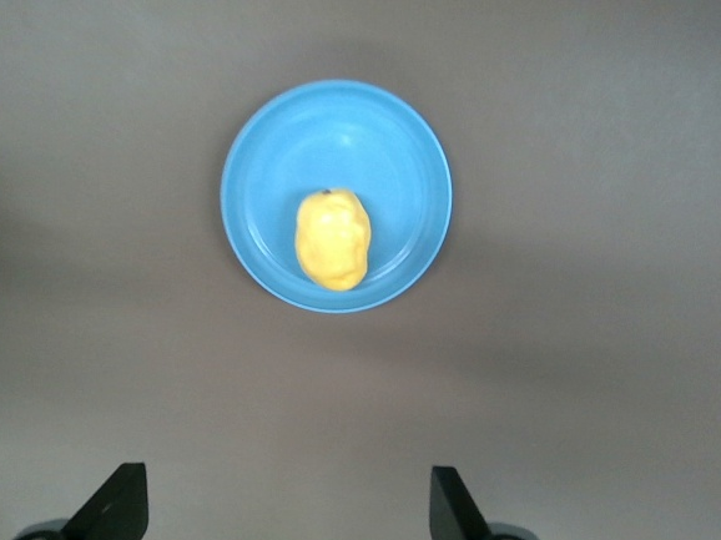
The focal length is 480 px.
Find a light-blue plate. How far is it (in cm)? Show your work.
Pixel: (328, 134)
Edges: (336, 80), (336, 312)
Span in the image = 312 - 80 = 232 px
Real span: about 20.0 cm
Depth = focal length * real span / span in the image = 480 * 20.0 / 232 = 41.4 cm
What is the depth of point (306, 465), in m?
0.54
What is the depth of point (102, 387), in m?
0.51
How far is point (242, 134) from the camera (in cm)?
39.7
